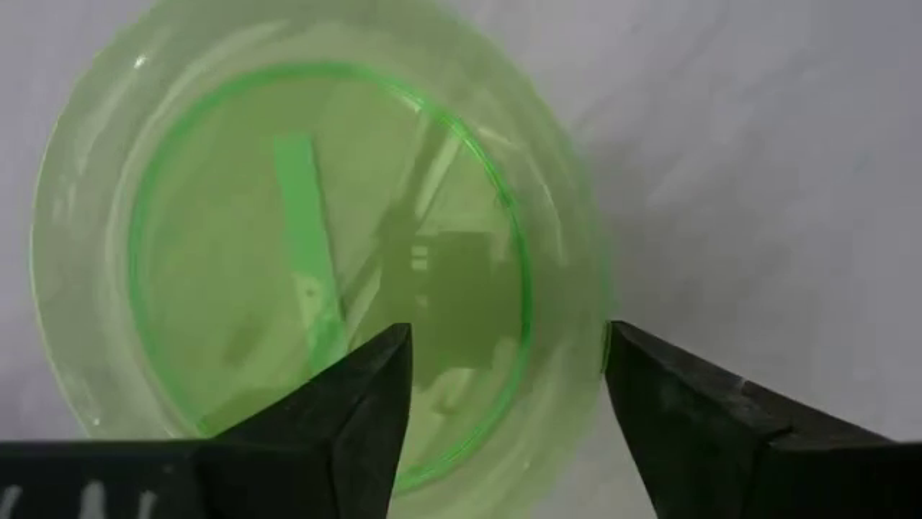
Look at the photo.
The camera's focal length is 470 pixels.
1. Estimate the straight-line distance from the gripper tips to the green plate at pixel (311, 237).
The green plate at pixel (311, 237) is 5.3cm away.
